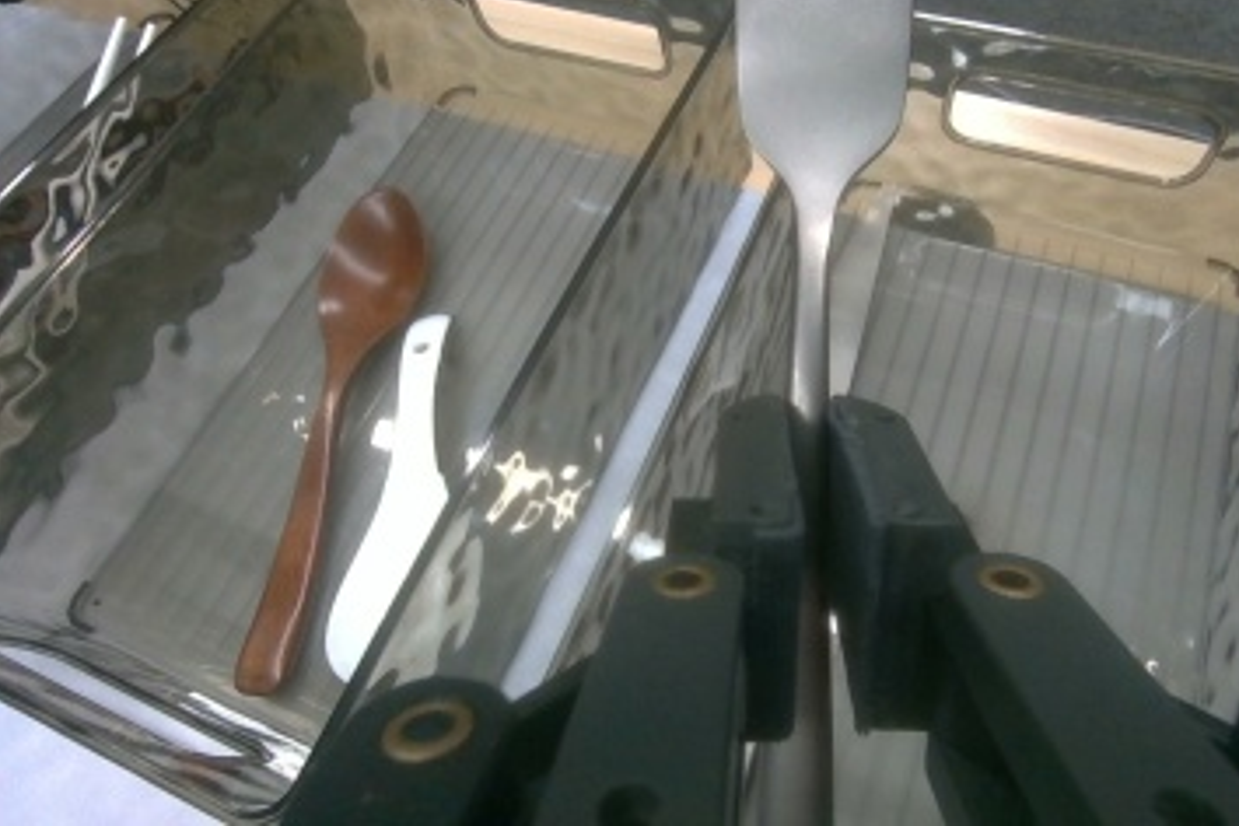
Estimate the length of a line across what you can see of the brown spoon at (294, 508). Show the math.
Actual size ≈ 17.5 cm
Endpoints: (236, 685), (400, 193)
Size in the image = √((400 - 236)² + (685 - 193)²) = 519 px
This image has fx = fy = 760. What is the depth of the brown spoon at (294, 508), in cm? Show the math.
Distance = focal length · actual size / size in the image = 760 · 17.5 / 519 = 25.6 cm
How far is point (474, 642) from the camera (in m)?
0.20
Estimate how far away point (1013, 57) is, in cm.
23.2
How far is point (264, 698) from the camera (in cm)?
23.3
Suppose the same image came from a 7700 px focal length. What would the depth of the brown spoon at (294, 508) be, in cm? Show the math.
Distance = focal length · actual size / size in the image = 7700 · 17.5 / 519 = 259.6 cm
